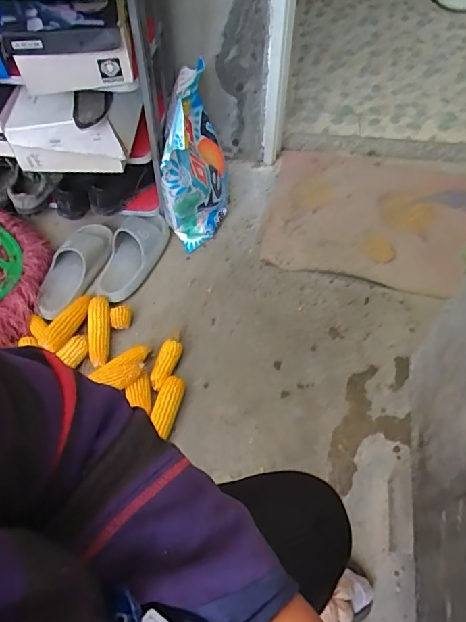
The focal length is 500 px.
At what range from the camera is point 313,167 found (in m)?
1.40

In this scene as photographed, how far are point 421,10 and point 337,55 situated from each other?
45.1cm

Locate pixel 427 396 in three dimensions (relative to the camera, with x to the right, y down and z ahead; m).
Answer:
(0.222, 0.097, 0.570)

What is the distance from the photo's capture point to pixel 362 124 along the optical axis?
1402 mm

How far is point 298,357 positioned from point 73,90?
2.398 ft

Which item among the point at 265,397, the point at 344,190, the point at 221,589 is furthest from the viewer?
the point at 344,190

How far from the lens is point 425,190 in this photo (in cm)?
134.7

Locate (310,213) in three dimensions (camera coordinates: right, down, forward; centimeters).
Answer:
(20.5, -25.7, 131.7)

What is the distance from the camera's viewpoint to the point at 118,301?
3.916 feet

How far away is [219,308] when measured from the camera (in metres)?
1.20

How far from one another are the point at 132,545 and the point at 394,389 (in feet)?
2.99

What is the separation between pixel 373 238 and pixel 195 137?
0.52m

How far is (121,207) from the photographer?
1290 millimetres

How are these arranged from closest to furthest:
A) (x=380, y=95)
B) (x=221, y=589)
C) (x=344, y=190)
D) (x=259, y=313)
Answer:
(x=221, y=589)
(x=259, y=313)
(x=344, y=190)
(x=380, y=95)

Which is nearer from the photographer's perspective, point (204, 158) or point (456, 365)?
point (456, 365)

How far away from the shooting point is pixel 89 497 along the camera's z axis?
0.30 m

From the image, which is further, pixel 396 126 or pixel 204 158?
pixel 396 126

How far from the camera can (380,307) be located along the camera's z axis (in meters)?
1.20

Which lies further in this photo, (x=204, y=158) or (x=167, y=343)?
(x=204, y=158)

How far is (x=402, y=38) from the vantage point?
1.62 metres

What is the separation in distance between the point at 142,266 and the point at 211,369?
32.1cm

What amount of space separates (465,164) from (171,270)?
34.50 inches

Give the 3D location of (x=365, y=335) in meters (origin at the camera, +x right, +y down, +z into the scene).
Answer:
(0.307, 0.055, 1.158)
